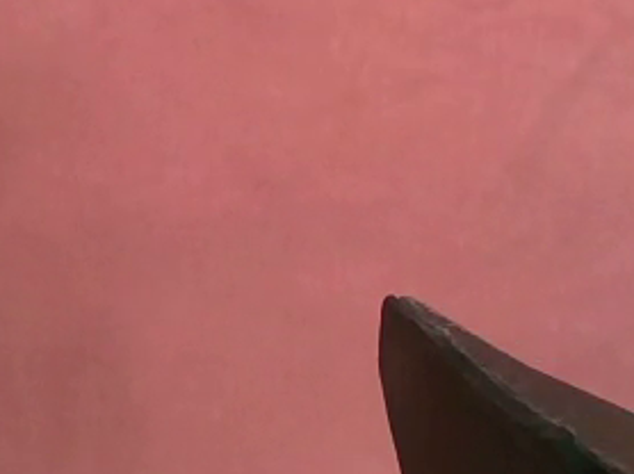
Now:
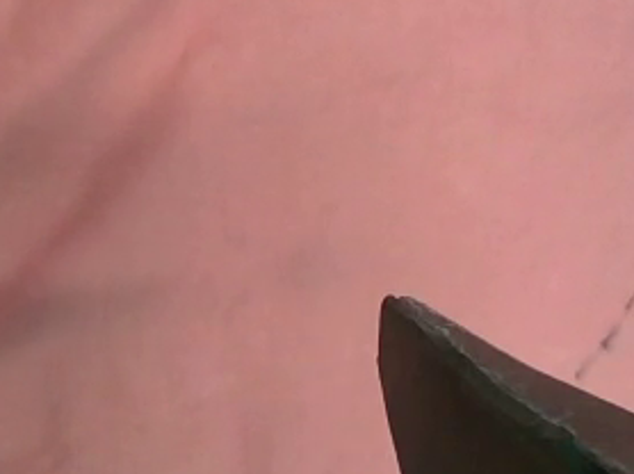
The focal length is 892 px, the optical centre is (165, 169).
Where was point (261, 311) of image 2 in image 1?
out of view
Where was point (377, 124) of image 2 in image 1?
[325, 384]
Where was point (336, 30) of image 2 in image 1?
[292, 311]
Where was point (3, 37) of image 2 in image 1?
[27, 327]
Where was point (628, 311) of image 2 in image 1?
out of view
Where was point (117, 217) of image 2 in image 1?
[110, 466]
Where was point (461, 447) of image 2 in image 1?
on the gripper
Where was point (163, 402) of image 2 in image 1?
out of view
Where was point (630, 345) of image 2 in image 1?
out of view
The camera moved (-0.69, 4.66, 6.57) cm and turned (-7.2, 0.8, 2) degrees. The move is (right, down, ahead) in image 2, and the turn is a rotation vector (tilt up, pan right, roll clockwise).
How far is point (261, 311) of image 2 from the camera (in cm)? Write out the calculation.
Same point in image 1: out of view, so can't triangulate
Depth ~ 24.2 cm
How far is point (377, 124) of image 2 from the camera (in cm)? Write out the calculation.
Same point in image 1: (325, 384)
Lens distortion: small
With the camera's turn undone = (325, 384) rotated by (7.2, -0.8, -2) degrees = (314, 263)
Shift in y = 263 - 124 = 139 px
Pixels from centre = 263 - 169 = 94 px
Depth = (focal length * move down - pixels from centre * move ahead) / shift = (892 * 4.66 - 94 * 6.57) / 139 = (4156.72 - 617.58) / 139 = 3539.14 / 139 = 25.5 cm
